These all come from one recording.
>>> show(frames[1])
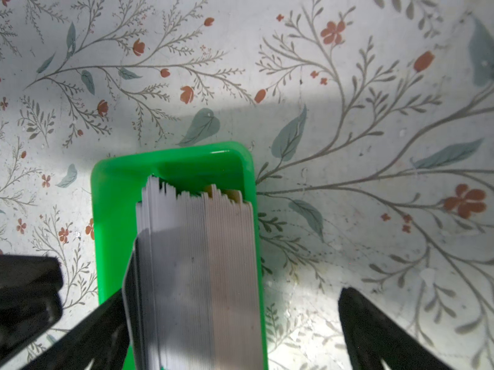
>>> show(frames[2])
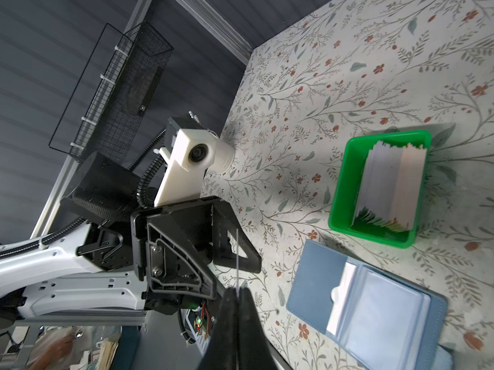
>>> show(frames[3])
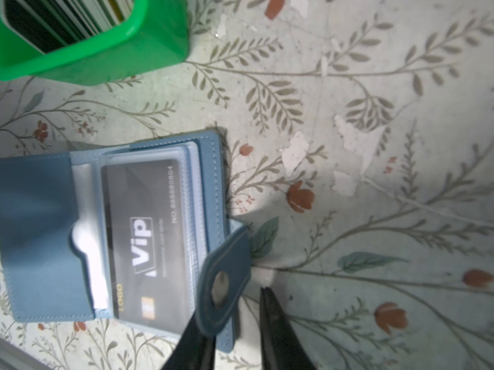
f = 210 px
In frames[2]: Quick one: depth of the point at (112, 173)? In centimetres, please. Around 22.4 cm
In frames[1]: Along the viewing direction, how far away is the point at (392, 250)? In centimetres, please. Around 11.4 cm
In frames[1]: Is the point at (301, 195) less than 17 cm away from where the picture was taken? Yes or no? Yes
